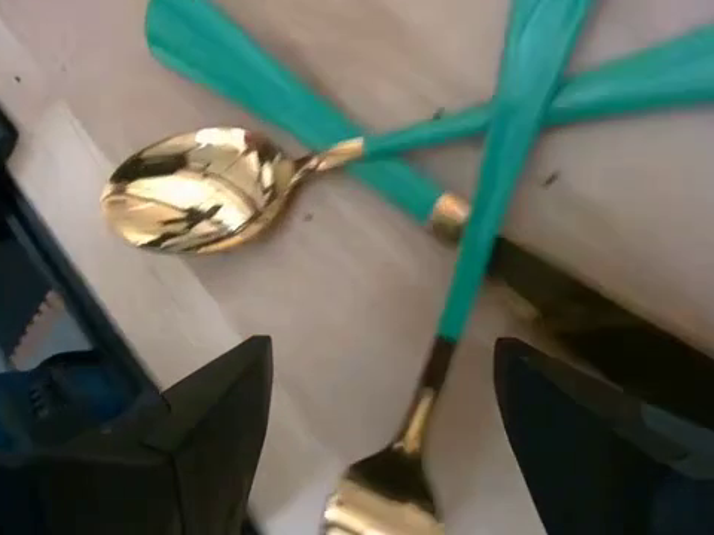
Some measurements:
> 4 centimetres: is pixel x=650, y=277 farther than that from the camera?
Yes
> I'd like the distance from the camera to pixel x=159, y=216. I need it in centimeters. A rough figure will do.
12 centimetres
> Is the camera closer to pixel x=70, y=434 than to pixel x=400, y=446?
No
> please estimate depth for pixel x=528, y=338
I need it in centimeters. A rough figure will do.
10 centimetres
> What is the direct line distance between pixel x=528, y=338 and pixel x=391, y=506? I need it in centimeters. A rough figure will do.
5 centimetres
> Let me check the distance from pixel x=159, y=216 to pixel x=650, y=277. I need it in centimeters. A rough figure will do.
11 centimetres
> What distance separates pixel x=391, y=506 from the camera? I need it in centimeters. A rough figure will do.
10 centimetres
